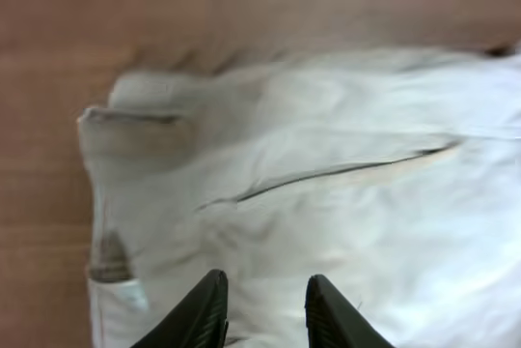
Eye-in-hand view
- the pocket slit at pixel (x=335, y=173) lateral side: right
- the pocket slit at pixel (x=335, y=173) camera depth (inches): 8.9
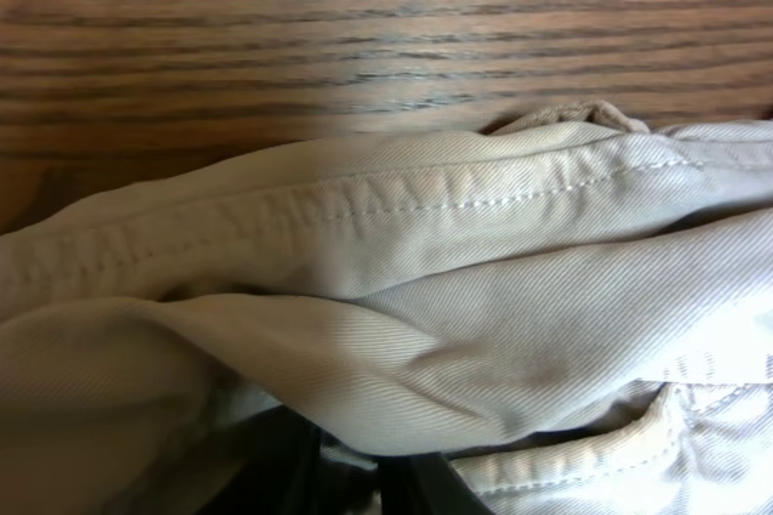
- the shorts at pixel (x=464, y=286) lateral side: right
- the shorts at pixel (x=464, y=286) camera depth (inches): 3.3
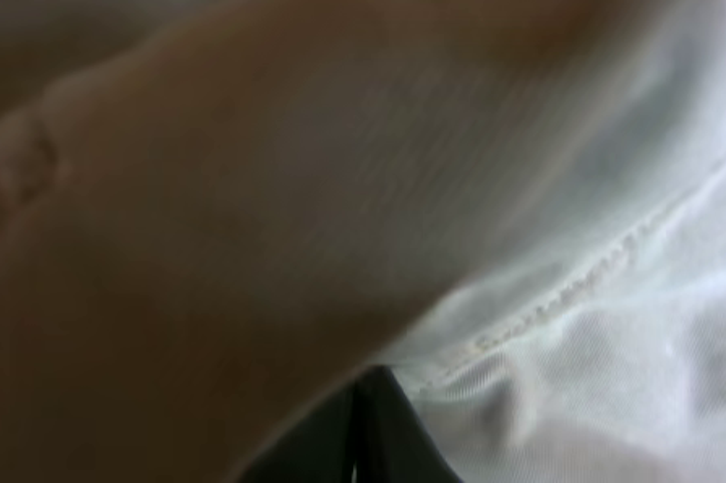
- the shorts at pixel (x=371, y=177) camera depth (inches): 4.2
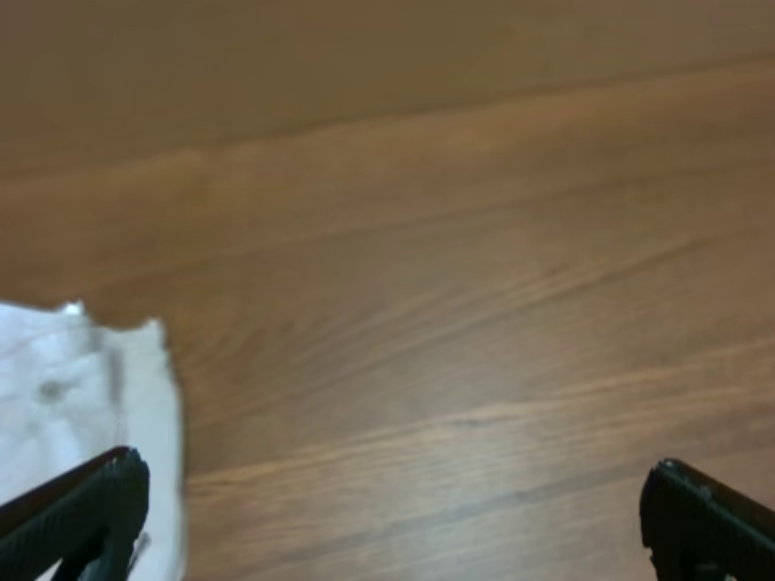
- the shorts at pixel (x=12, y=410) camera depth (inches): 15.1
